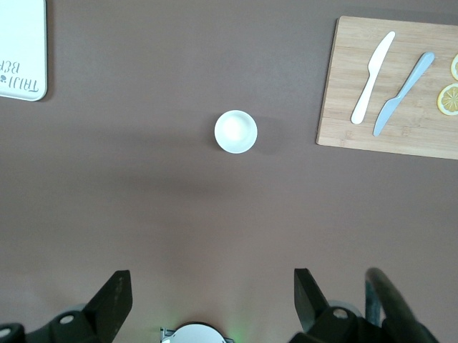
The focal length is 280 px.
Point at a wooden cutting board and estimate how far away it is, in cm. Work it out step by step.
Pixel: (417, 128)
Edge pixels: (387, 151), (400, 21)
Size in pixels = sqrt((400 - 387)^2 + (151 - 21)^2) = 131 px
True size ≈ 24.0 cm
Distance = focal length * true size / size in pixels = 280 * 24.0 / 131 = 51.3 cm
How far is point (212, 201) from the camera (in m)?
0.611
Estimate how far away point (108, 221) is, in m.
0.634
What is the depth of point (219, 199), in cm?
60.8
